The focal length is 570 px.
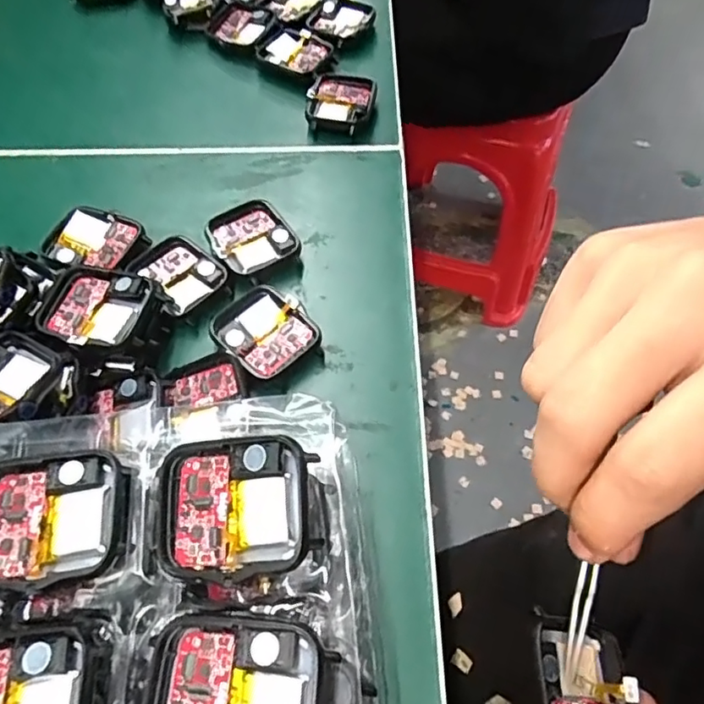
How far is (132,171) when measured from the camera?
1.039 feet

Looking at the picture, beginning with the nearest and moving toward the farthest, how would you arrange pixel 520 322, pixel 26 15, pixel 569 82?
pixel 26 15, pixel 569 82, pixel 520 322

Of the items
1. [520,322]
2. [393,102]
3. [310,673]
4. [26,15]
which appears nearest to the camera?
[310,673]

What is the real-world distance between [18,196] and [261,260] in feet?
0.487

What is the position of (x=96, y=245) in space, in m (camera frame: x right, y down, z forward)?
(-0.126, -0.052, 0.281)

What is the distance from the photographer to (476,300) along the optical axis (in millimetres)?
1152

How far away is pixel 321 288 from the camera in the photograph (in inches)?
10.94

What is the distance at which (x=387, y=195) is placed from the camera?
0.307m

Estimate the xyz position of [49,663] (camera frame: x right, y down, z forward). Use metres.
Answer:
(-0.077, 0.079, 0.145)

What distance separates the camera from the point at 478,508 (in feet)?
3.043

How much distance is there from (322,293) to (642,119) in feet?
4.749

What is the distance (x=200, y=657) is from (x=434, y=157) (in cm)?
87.4

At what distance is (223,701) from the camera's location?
0.456 ft

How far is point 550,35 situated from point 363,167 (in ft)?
1.596

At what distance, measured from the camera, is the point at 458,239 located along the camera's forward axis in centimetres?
126.3

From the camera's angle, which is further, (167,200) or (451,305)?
(451,305)

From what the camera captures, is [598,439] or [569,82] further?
[569,82]

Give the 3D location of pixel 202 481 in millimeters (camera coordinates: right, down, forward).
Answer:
(-43, 38, 165)

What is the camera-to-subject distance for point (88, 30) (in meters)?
0.394

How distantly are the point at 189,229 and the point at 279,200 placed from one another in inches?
1.94

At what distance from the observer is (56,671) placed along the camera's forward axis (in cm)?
14.6

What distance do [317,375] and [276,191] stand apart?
0.116 m

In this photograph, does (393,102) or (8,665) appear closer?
(8,665)
